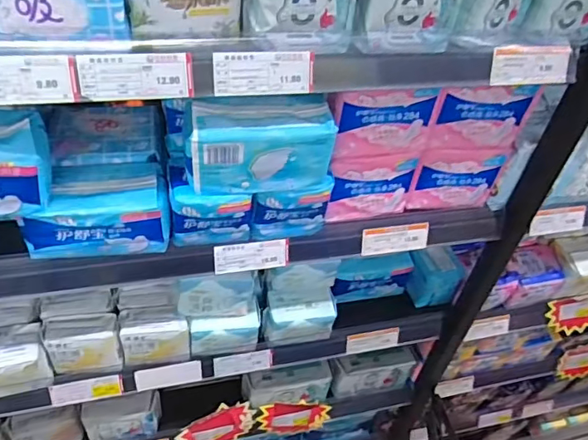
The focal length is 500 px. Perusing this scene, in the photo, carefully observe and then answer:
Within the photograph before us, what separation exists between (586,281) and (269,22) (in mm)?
799

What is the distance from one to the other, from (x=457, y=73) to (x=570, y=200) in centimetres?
28.9

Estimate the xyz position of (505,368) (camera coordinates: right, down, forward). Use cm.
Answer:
(48.9, 34.3, 116.6)

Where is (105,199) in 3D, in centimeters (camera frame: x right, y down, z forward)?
(-20.8, -2.2, 54.8)

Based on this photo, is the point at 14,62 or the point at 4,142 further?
the point at 4,142

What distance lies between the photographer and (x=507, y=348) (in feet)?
3.543

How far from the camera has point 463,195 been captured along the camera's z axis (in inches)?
28.35

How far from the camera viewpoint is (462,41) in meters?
0.533

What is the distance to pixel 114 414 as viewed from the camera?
2.912 feet

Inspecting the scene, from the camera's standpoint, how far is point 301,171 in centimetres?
56.4

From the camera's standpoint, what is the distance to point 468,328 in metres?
0.919

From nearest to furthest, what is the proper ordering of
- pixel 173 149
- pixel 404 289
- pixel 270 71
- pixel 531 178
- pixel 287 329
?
pixel 270 71
pixel 173 149
pixel 531 178
pixel 287 329
pixel 404 289

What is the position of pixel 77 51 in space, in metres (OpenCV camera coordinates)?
(-0.185, -0.144, 0.424)

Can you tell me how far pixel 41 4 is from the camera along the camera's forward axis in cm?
39.8

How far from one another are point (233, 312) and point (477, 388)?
2.436ft

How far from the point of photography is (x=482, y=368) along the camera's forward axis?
3.673 feet

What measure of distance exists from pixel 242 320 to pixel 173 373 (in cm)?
14.8

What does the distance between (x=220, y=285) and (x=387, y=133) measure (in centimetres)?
30.5

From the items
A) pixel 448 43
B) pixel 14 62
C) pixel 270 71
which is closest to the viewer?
pixel 14 62

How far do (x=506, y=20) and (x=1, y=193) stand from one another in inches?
22.03

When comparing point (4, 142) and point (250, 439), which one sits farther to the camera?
point (250, 439)

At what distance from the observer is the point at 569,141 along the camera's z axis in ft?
2.127

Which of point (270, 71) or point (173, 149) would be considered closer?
point (270, 71)
